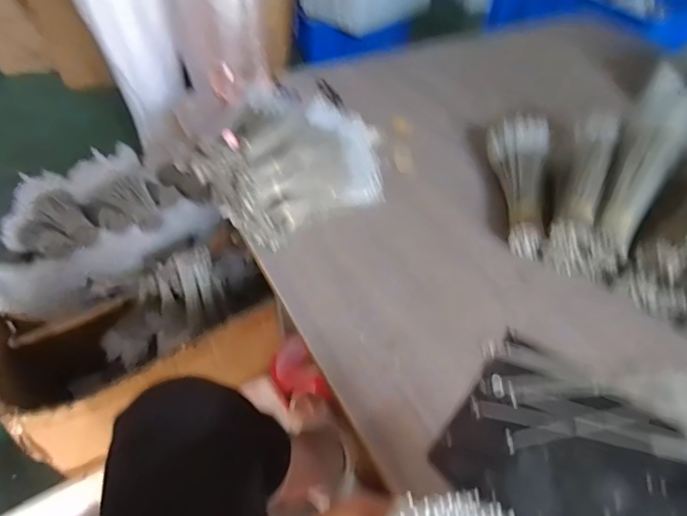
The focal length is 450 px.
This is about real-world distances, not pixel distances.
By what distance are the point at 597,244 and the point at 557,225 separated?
0.056 metres

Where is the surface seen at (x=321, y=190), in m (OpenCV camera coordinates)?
(-0.031, -0.098, 0.656)

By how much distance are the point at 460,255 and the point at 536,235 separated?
10.6 centimetres

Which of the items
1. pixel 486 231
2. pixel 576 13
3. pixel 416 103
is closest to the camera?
pixel 486 231

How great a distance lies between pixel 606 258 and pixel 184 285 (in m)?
0.740

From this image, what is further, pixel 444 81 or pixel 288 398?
pixel 444 81

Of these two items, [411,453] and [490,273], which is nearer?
[411,453]

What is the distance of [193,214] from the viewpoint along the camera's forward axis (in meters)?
1.075

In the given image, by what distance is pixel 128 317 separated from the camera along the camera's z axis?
94.9 centimetres

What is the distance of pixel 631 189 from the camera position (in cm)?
55.2

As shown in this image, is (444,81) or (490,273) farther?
(444,81)

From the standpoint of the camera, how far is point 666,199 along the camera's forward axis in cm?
55.2

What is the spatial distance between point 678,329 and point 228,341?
2.297 ft

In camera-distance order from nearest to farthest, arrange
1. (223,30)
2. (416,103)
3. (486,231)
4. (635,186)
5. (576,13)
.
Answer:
1. (635,186)
2. (486,231)
3. (223,30)
4. (416,103)
5. (576,13)

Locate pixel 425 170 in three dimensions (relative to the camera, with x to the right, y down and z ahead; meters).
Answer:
(0.139, -0.148, 0.756)

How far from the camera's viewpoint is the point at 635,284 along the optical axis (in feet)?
1.797

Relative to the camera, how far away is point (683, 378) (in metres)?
0.486

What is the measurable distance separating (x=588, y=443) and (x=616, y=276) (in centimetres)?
23.1

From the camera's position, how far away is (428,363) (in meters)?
0.508

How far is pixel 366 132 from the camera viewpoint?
687 mm

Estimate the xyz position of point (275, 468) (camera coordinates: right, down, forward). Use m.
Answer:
(-0.082, 0.257, 0.555)

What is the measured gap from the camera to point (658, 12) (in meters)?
1.278

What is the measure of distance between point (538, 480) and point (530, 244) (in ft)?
1.002
